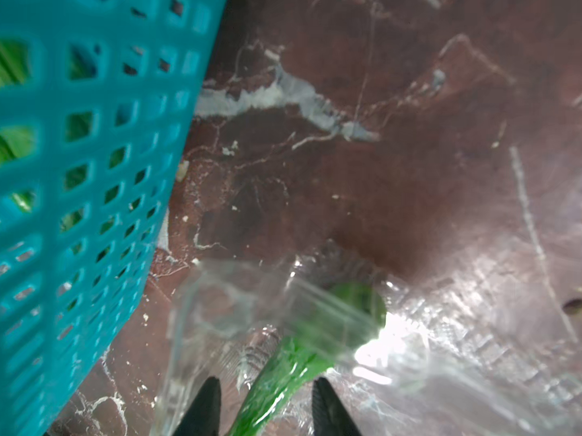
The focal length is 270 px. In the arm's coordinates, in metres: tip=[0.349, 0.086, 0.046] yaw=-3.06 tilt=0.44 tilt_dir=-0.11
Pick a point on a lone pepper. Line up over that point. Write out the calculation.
Lone pepper: pixel (274, 397)
Where the gripper would land: (285, 353)
Gap right in the image ≈ -0.004 m
Gap up in the image ≈ -0.021 m
Image right, in the arm's axes = (cos(yaw), sin(yaw)) = (cos(-3.06), sin(-3.06)) = (-0.997, -0.082)
Image up, in the arm's axes = (-sin(yaw), cos(yaw)) = (0.082, -0.997)
Move = gap right × image right + gap up × image up = -0.004 × (-0.997, -0.082) + (-0.021) × (0.082, -0.997) = (0.002, 0.021) m
Target = tip + move = (0.349, 0.086) + (0.002, 0.021) = (0.351, 0.107) m
Distance to move = √(0.002² + 0.021²) = 0.021 m
Lined up before the move (within 0.02 m)? 0.021 ≥ 0.02, so no
